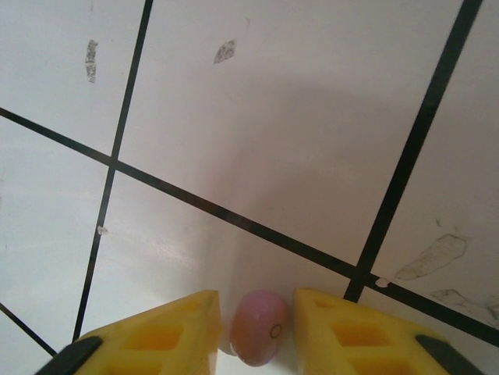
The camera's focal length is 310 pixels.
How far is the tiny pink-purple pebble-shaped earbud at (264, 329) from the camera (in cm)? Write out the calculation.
True span ≈ 1.5 cm
Endpoints: (233, 316), (282, 337)
Apparent span = √((282 − 233)² + (337 − 316)²) = 53 px
Distance from the camera = focal length × true span / apparent span = 310 × 1.5 / 53 = 8.8 cm
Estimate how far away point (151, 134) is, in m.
0.11
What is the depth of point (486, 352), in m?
0.07
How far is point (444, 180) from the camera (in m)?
0.08
